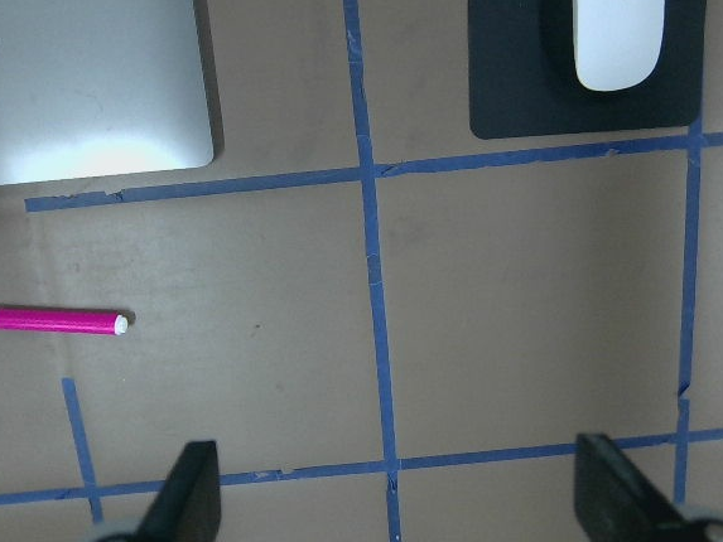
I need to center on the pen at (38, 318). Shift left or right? Left.
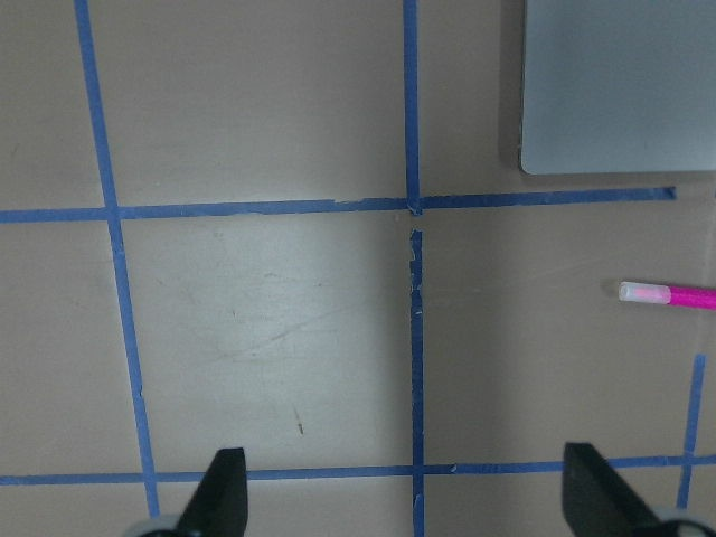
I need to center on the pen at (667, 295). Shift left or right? Right.
